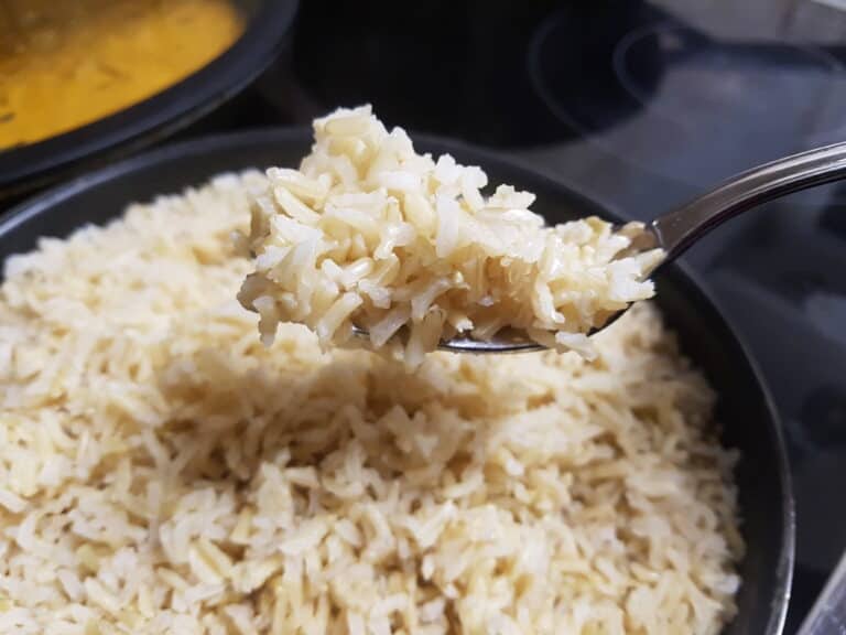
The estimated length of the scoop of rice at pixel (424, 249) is 7.0 centimetres.
